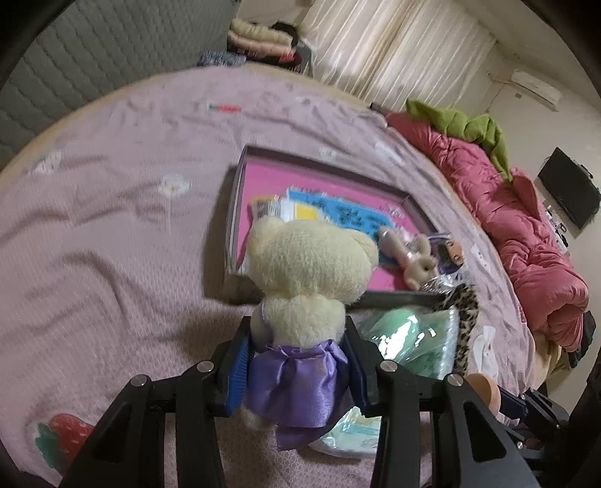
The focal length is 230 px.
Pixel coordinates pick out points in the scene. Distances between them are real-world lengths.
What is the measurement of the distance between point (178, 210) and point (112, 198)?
0.079 m

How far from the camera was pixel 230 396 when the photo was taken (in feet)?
0.218

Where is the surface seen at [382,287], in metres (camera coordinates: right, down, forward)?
(0.088, 0.026, 0.230)

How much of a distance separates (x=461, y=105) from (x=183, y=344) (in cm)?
370.2

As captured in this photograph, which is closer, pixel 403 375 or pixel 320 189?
pixel 403 375

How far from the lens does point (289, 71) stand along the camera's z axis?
120.8 centimetres

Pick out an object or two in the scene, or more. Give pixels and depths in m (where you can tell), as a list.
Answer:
- cream teddy bear (312, 263): 0.096 m
- small plush rabbit (417, 259): 0.233 m
- pink quilt (526, 225)
- shallow grey box (233, 210): 0.204 m

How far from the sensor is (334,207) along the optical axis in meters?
0.300

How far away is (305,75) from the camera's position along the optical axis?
197.0 cm

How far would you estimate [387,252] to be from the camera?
0.257 metres

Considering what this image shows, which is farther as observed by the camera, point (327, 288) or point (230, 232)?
point (230, 232)

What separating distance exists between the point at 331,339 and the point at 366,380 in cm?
2.3

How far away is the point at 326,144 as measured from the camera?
1.389 ft

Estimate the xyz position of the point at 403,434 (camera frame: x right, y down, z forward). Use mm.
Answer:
(28, 46, 45)

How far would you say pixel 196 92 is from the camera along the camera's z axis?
0.401 metres

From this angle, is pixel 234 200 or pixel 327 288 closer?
pixel 327 288

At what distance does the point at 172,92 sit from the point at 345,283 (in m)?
0.582

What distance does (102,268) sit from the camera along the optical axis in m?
0.123
